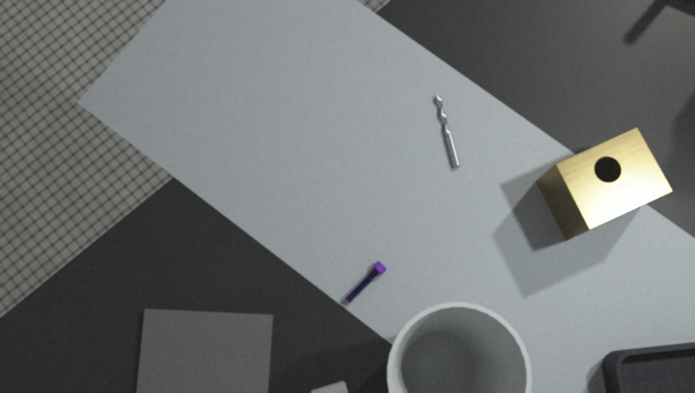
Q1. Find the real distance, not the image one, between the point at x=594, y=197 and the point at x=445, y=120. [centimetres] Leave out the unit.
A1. 12.9

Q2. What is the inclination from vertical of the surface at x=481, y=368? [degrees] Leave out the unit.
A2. 7

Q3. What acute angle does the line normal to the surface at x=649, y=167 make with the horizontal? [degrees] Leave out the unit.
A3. 90

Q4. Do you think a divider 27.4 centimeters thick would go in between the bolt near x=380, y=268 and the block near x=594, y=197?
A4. No

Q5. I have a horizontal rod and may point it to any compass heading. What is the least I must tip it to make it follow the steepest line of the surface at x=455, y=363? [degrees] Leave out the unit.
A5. 0

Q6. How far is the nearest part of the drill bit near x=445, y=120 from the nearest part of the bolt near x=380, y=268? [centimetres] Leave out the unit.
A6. 9.3

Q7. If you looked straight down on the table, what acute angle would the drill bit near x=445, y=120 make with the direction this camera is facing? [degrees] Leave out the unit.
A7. 11

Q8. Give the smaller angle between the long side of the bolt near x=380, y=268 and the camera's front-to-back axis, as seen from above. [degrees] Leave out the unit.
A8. 47

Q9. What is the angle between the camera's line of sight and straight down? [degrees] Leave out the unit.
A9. 11

